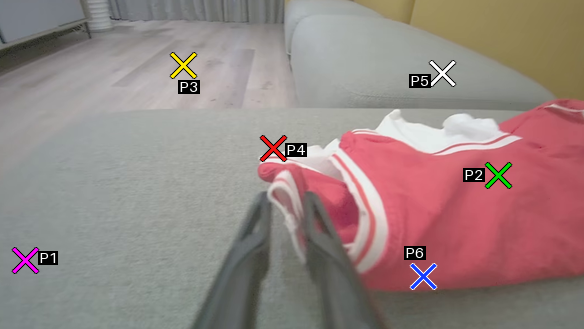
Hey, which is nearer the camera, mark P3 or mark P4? Mark P4
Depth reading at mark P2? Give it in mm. 197 mm
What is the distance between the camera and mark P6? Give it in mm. 139 mm
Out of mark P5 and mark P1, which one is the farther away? Mark P5
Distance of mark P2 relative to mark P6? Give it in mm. 112 mm
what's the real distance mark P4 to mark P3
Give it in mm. 1757 mm
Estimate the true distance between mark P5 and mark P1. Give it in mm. 758 mm
